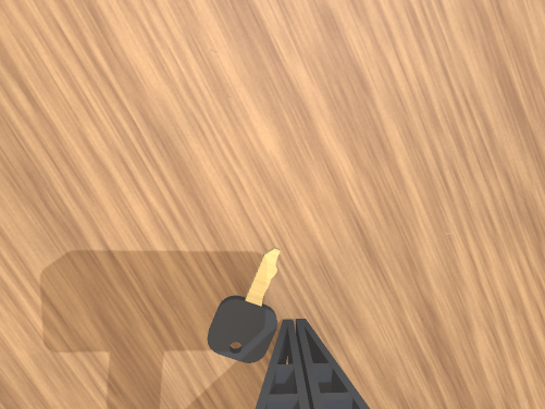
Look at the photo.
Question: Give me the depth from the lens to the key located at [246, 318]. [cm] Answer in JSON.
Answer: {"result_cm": 12.4}

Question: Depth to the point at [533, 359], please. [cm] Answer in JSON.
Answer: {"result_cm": 13.9}

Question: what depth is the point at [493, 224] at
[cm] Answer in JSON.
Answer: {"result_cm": 12.8}

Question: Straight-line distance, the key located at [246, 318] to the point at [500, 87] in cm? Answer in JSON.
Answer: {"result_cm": 10.4}

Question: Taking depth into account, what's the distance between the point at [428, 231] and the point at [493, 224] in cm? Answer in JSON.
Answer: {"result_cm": 2.2}

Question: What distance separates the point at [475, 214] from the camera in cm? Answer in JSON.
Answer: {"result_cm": 12.7}

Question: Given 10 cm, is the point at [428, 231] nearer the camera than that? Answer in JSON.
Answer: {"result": false}

